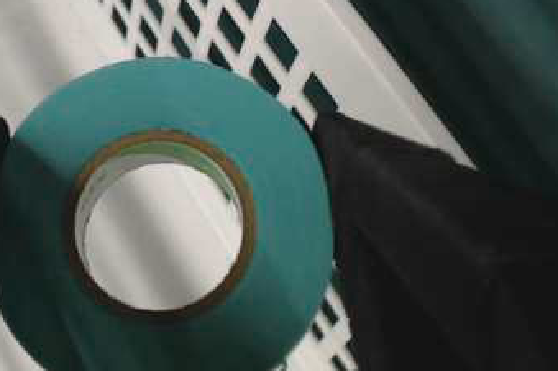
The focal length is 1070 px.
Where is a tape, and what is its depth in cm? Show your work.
Location: (132, 115)
Endpoints: (1, 214), (330, 254)
Size in pixels = sqrt((330 - 1)**2 + (254 - 214)**2) = 331 px
Physical size ~ 4.4 cm
Depth = focal length * physical size / size in pixels = 1070 * 4.4 / 331 = 14.2 cm
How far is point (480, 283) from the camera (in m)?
0.098
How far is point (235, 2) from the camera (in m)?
0.254
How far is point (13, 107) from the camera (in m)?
0.343
